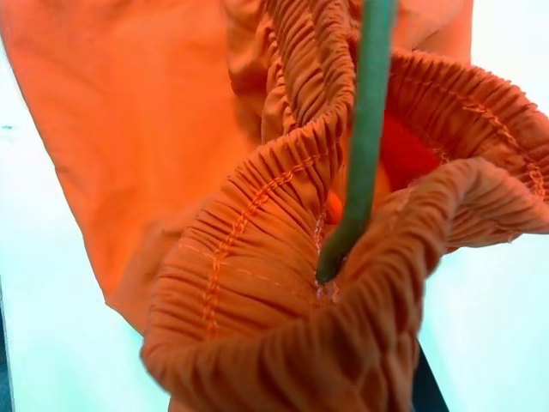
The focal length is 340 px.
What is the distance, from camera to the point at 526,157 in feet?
0.27

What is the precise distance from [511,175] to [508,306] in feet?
0.49

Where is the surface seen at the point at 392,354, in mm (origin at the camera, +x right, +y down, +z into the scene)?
(22, 27, 60)

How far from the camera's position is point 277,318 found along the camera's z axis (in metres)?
0.07

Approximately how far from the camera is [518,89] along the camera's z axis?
85 mm

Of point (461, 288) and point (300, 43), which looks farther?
point (461, 288)

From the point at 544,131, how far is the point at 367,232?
5.0 cm

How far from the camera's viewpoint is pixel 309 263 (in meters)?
0.08

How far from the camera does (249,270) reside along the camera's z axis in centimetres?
7.6

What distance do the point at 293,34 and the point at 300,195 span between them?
61 millimetres

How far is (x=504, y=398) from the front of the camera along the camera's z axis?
0.602 feet

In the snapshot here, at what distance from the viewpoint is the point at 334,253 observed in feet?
0.26

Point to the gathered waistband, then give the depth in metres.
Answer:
[258, 233], 0.080 metres

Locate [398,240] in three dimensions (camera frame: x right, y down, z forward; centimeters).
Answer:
(2.4, 0.7, 6.3)

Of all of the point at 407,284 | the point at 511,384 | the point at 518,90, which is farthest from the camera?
the point at 511,384

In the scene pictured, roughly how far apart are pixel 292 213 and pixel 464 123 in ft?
0.18

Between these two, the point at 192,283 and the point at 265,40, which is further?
the point at 265,40

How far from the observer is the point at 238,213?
8.1 cm
